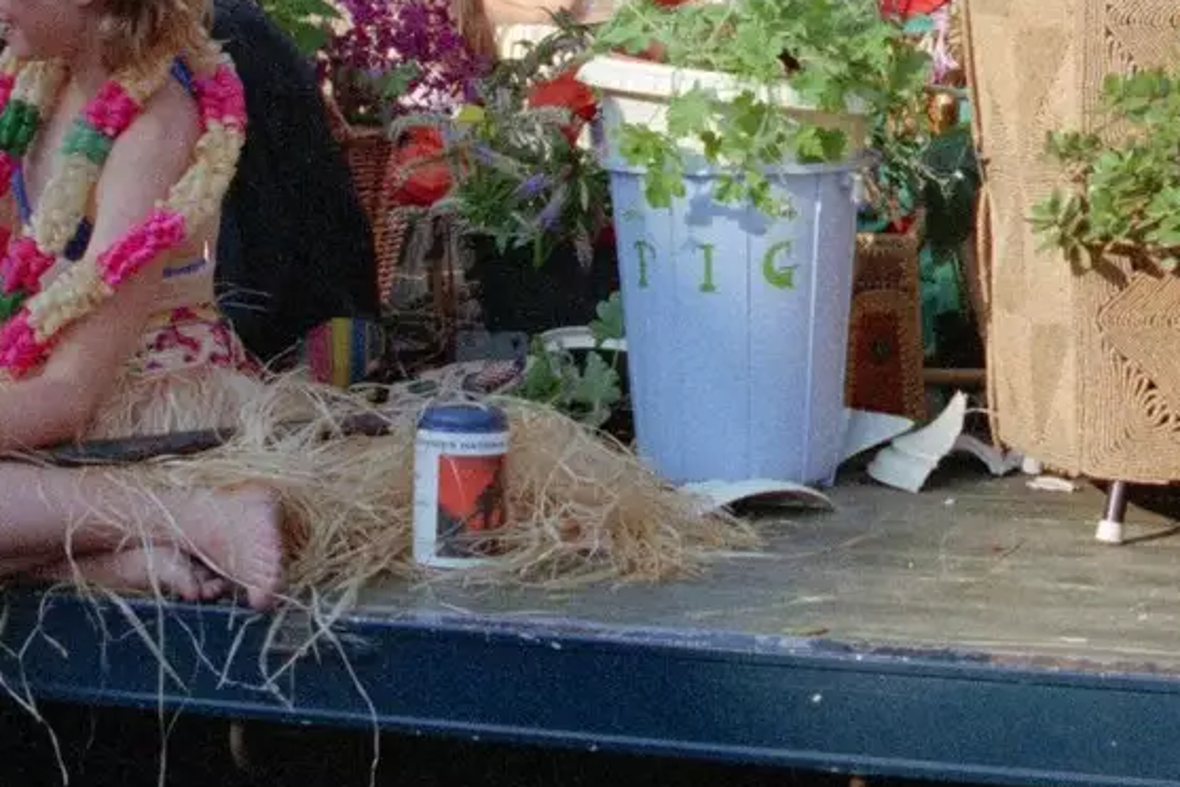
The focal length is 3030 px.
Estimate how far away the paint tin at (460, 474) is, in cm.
324.6
